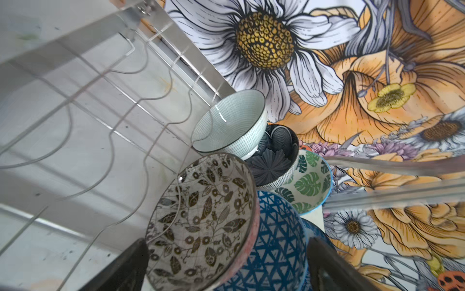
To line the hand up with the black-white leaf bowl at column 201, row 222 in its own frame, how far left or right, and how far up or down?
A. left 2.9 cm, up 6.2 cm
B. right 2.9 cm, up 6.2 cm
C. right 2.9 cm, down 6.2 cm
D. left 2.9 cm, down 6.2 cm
D
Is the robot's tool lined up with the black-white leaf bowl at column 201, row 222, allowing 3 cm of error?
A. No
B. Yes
A
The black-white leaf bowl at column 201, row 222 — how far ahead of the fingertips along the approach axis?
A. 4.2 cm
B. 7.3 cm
B
